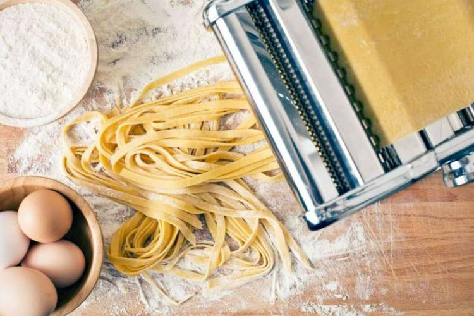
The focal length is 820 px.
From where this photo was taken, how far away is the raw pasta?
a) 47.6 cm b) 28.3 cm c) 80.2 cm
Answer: c) 80.2 cm
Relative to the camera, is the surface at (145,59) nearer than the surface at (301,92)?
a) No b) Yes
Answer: a) No
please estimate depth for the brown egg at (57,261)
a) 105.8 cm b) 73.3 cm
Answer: b) 73.3 cm
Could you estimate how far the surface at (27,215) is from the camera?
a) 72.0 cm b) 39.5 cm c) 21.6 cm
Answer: a) 72.0 cm
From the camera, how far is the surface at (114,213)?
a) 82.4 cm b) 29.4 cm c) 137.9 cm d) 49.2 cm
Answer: a) 82.4 cm
